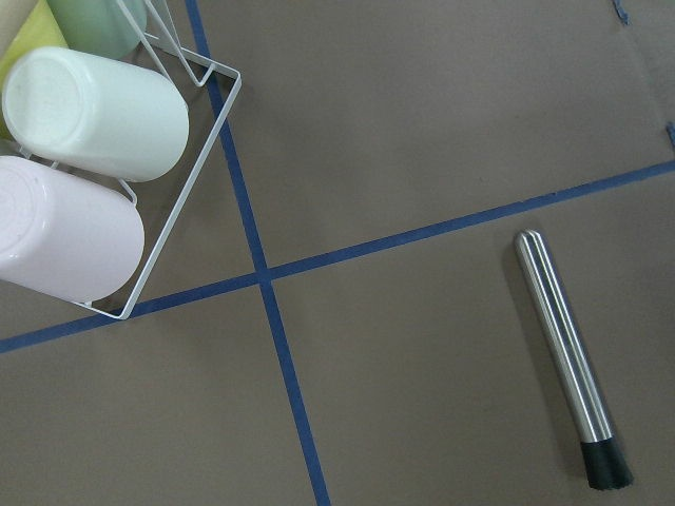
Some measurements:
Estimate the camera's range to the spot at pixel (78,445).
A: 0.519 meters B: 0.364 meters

B

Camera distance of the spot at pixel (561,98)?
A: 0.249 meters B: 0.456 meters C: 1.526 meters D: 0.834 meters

B

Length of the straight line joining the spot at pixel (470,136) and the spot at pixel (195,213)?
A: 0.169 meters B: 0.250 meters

B

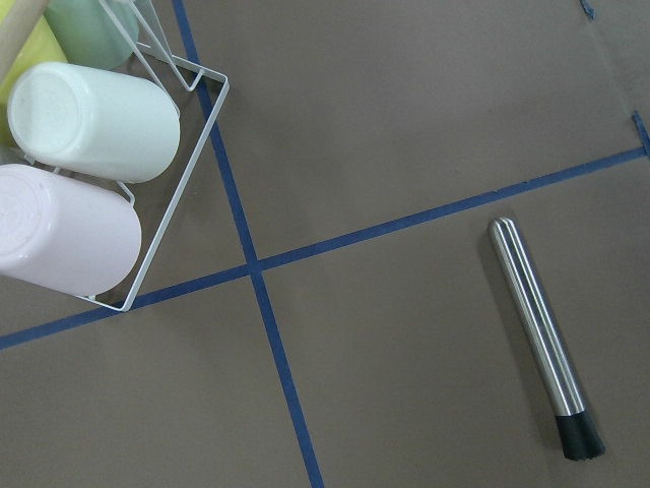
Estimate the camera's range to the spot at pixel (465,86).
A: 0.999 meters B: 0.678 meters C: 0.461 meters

C

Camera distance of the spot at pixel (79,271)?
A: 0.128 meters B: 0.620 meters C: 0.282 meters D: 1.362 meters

C

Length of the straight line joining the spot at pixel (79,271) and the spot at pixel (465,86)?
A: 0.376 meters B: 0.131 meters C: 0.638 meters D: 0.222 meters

A

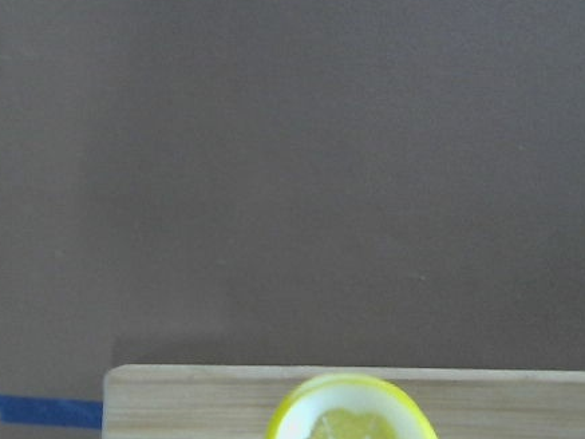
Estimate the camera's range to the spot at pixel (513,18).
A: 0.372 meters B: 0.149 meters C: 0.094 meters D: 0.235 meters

D

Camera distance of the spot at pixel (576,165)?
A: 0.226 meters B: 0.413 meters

A

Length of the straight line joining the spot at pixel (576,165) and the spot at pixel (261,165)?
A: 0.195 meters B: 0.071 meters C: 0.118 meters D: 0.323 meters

C

